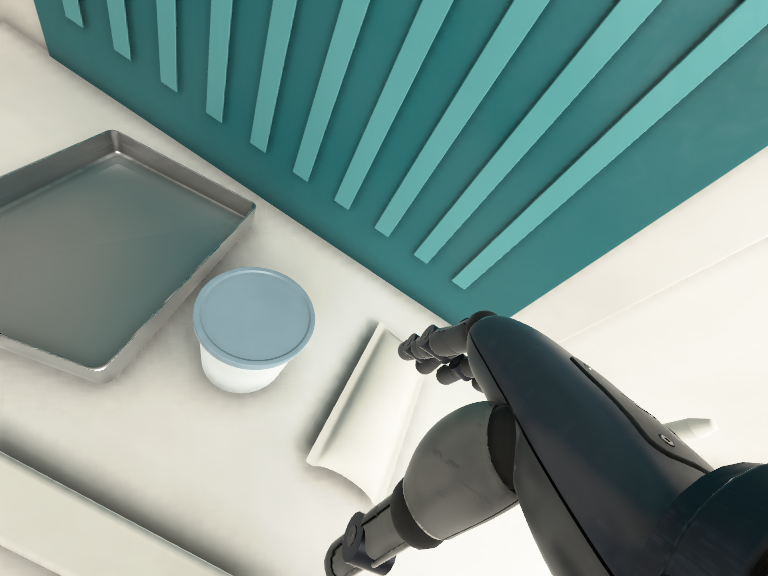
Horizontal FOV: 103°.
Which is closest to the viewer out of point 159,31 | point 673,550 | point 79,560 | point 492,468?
point 673,550

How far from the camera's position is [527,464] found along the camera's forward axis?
0.074 metres

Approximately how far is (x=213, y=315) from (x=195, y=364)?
109 millimetres

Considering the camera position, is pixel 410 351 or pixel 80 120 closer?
pixel 410 351

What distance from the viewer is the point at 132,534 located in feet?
0.806

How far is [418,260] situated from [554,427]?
0.456 metres

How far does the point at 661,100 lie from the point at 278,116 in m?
0.450

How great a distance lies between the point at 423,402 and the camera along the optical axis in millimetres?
467

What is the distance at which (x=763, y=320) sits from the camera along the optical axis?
0.427 m

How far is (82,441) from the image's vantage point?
280 mm

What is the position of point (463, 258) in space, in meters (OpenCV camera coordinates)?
(0.126, -0.047, 0.490)

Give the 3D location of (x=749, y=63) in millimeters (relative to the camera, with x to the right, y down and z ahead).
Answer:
(318, -196, 269)

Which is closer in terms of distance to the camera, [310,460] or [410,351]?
[410,351]

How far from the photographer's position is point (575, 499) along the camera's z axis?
0.204ft

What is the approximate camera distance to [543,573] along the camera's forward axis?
1.322 ft

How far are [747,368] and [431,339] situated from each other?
2.056ft

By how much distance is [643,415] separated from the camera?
0.253 feet

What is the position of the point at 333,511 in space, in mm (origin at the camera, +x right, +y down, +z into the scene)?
(-55, 244, 337)

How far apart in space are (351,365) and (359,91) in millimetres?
365

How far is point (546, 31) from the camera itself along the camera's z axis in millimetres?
299

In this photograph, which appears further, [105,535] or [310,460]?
[310,460]

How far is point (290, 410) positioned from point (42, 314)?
0.272 meters

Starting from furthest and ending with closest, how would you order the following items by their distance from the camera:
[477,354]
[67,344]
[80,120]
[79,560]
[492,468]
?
1. [80,120]
2. [67,344]
3. [79,560]
4. [477,354]
5. [492,468]
